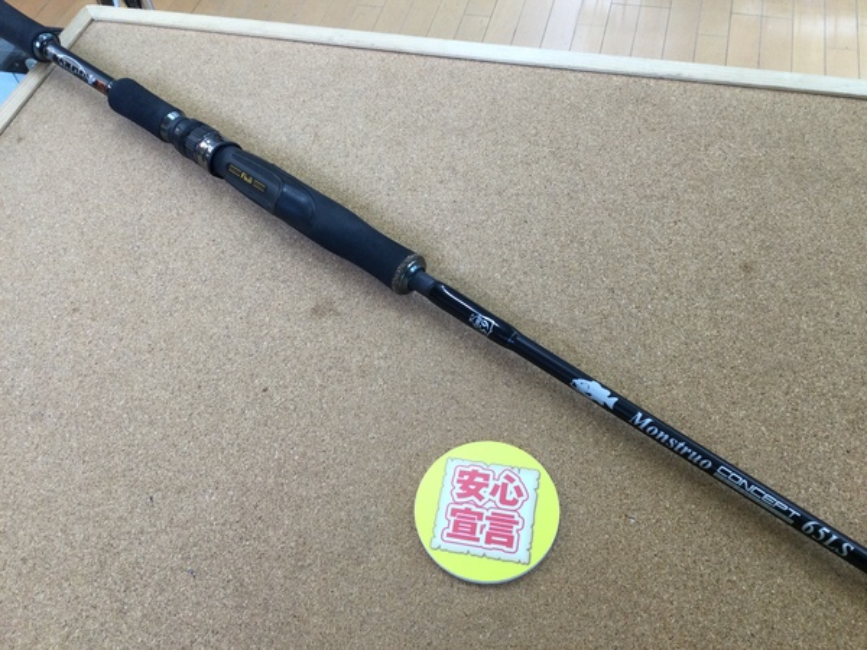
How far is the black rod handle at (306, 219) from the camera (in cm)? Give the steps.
Edge pixels: (216, 154), (407, 272)
Real span ~ 15.3 cm
Apparent span = sqrt((407 - 216)**2 + (272 - 154)**2) = 225 px
Focal length ~ 780 px
Distance = focal length * real span / apparent span = 780 * 15.3 / 225 = 53.0 cm
